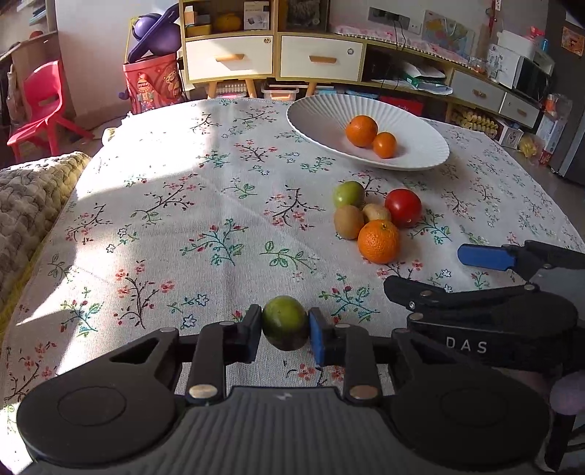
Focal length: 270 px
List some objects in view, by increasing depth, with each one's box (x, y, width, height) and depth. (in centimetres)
- orange tangerine: [358, 220, 42, 45], 19.5 cm
- brown kiwi: [334, 205, 31, 35], 21.6 cm
- red tomato: [385, 189, 37, 39], 22.4 cm
- orange tangerine: [346, 115, 32, 32], 30.1 cm
- white plate: [287, 95, 162, 76], 33.6 cm
- purple ball: [148, 23, 33, 33], 81.2 cm
- wooden cabinet: [185, 35, 88, 46], 89.6 cm
- red bucket: [123, 54, 61, 60], 90.8 cm
- wooden cabinet: [280, 35, 83, 46], 93.9 cm

